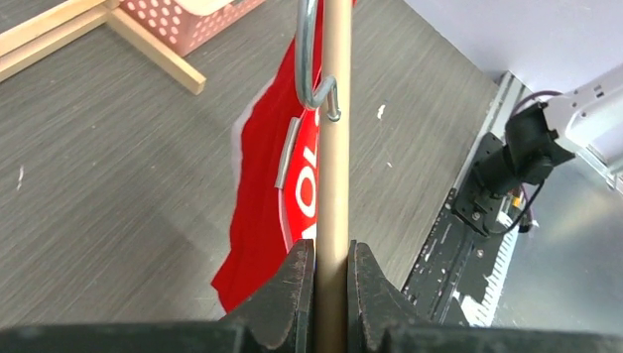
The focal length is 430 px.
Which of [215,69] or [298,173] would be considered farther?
[215,69]

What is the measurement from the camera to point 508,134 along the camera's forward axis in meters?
0.584

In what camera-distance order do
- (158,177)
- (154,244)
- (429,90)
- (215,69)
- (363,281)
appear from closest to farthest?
(363,281) < (154,244) < (158,177) < (215,69) < (429,90)

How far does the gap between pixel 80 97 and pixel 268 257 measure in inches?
14.38

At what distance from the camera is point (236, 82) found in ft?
1.815

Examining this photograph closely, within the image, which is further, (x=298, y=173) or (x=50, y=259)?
(x=50, y=259)

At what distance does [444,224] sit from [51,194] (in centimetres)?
46.5

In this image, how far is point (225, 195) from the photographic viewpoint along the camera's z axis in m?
0.473

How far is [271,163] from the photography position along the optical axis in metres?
0.202

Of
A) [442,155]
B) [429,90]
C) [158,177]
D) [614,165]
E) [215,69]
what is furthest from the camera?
[614,165]

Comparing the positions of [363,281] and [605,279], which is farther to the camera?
[605,279]

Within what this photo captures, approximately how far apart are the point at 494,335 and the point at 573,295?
728 millimetres

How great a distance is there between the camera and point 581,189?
2.526ft

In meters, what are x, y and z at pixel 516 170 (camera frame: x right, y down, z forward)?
(0.283, -0.009, 0.577)

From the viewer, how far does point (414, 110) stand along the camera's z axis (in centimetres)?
67.5

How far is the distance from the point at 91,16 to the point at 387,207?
0.408 metres

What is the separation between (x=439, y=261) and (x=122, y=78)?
44.1 cm

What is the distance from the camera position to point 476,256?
57.8 centimetres

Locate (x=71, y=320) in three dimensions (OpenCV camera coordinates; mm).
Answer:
(-200, 121, 360)

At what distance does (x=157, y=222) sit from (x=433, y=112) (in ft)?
1.520

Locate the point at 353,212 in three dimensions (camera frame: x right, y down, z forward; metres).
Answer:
(0.053, 0.045, 0.533)

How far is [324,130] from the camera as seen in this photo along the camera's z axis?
0.446ft

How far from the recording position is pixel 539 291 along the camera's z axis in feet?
1.966
